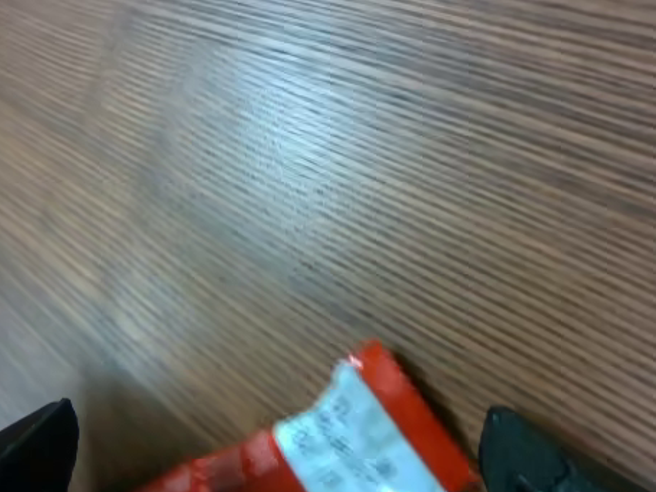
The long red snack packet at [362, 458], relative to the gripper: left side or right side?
right

